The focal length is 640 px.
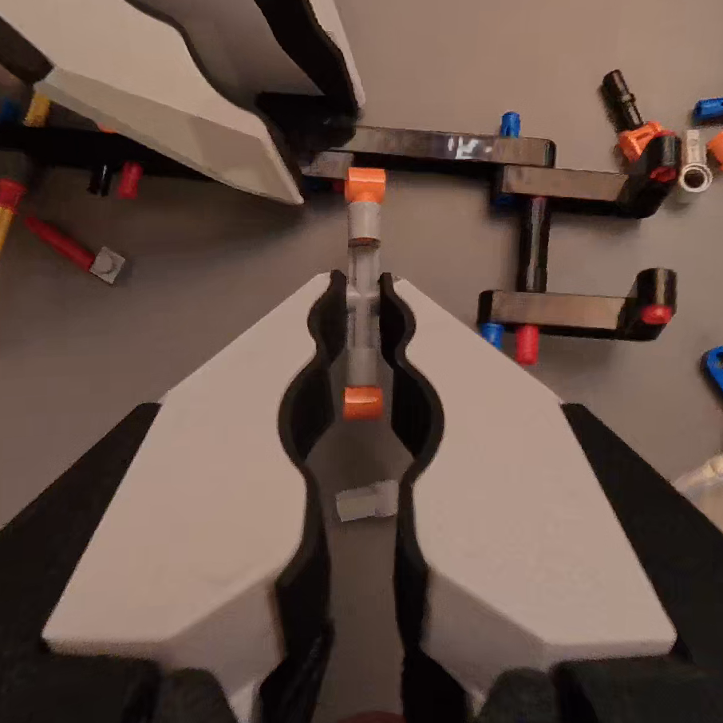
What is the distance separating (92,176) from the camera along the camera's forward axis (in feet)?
0.581

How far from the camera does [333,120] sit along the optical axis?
166mm

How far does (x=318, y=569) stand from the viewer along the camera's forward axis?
0.078 metres

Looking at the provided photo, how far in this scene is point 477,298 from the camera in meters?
0.164

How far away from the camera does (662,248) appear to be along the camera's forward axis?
0.158 meters
